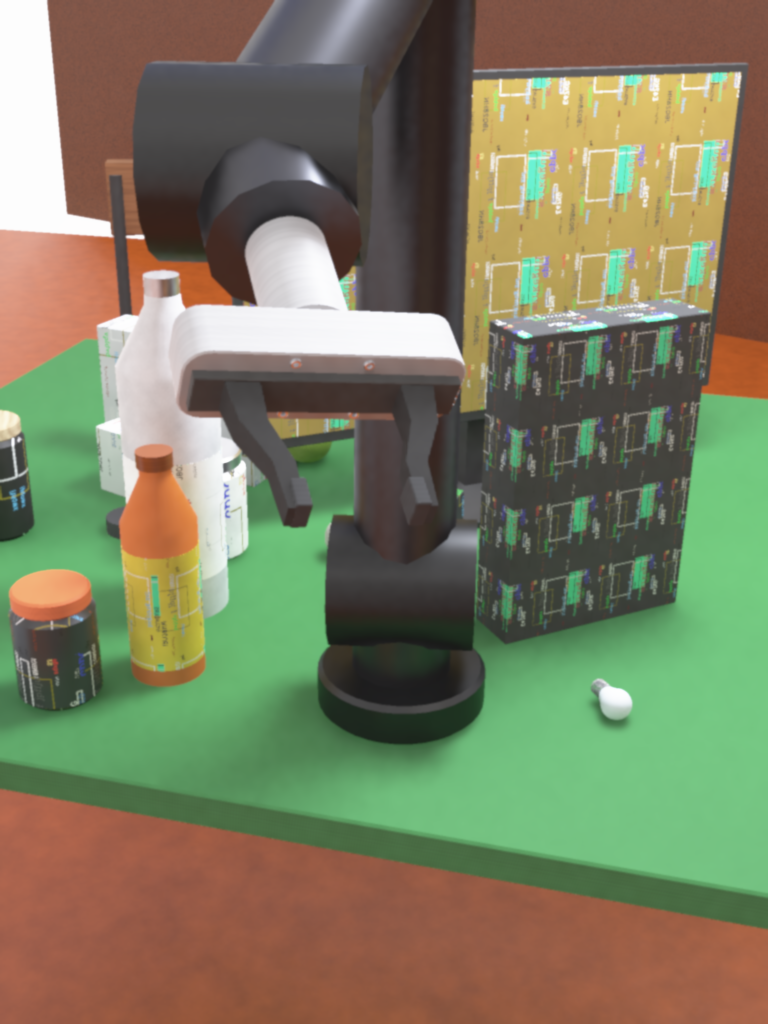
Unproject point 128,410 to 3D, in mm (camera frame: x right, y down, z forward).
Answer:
(-219, -87, 1050)

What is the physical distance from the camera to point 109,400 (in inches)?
57.52

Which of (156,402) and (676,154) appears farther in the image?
(676,154)

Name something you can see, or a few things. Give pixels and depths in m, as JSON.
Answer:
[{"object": "bottle", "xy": [162, 574], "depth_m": 0.982}, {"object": "box", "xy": [587, 463], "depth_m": 1.056}]

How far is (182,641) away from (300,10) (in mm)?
527

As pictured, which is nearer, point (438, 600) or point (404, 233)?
point (404, 233)

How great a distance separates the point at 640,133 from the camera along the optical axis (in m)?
1.305

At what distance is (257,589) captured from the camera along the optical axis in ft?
3.886

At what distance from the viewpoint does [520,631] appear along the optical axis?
3.593 ft

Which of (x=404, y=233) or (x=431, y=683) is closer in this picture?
(x=404, y=233)

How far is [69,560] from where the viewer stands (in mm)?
1237

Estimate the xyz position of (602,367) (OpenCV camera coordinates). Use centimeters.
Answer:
(18.2, -12.0, 102.4)

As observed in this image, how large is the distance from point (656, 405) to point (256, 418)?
0.620 metres

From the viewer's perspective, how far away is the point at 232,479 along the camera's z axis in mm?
1202

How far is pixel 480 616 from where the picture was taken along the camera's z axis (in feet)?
3.697

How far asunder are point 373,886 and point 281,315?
142.5 centimetres

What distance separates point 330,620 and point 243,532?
0.333 meters

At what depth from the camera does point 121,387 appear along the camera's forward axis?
1048 mm
